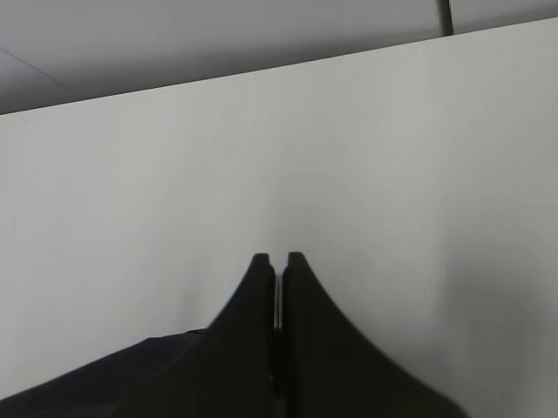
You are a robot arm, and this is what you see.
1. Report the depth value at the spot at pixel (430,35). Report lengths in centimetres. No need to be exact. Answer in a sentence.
The estimated depth of the spot at pixel (430,35) from the camera is 30 centimetres.
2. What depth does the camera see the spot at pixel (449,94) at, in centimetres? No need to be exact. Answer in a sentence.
Looking through the camera, the spot at pixel (449,94) is about 26 centimetres away.
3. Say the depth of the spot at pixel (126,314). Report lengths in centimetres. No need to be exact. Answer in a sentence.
In this image, the depth of the spot at pixel (126,314) is roughly 32 centimetres.
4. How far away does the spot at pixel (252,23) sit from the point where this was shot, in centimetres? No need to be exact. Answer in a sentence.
The spot at pixel (252,23) appears at a camera distance of 33 centimetres.
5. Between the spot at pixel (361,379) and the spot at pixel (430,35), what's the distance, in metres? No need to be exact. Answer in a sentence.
The straight-line distance between the spot at pixel (361,379) and the spot at pixel (430,35) is 0.29 metres.
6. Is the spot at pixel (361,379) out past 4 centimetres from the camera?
yes
